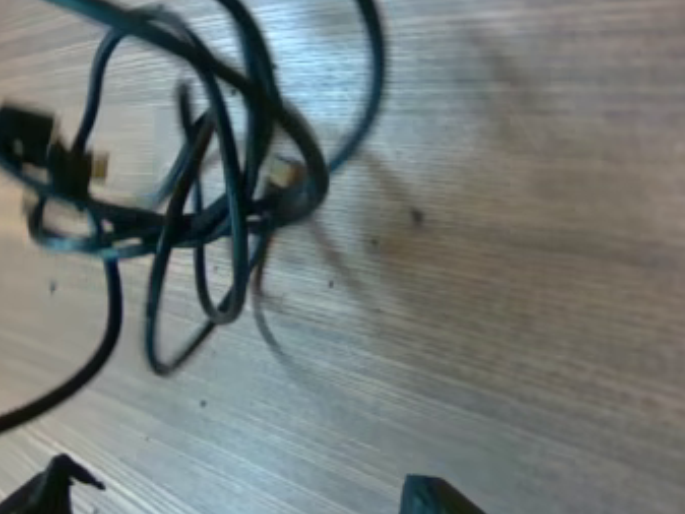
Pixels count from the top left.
1. Tell me which of pixel (198, 285) and pixel (383, 478) sits nearer to the lens.
pixel (383, 478)
2. What's the camera depth reading for pixel (476, 47)? I need it in inches. No need to be exact. Number only.
11
3. From the camera's point of view, which is nearer: pixel (122, 350) or pixel (267, 259)?
pixel (267, 259)
4. Is pixel (255, 454) nearer to the camera than pixel (59, 366), or the other way round?
pixel (255, 454)
